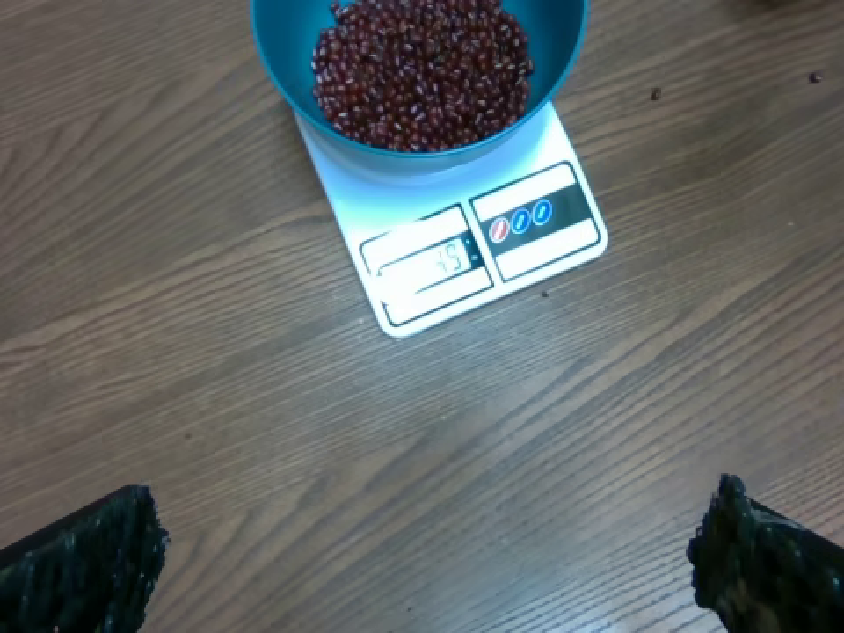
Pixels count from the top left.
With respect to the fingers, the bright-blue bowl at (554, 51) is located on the right.
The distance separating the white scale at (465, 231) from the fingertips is 11 in.
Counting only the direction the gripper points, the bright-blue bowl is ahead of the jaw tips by 11 in.
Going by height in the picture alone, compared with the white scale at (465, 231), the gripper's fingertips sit lower.
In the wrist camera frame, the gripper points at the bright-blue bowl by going up.
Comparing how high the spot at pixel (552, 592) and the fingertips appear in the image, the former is lower.
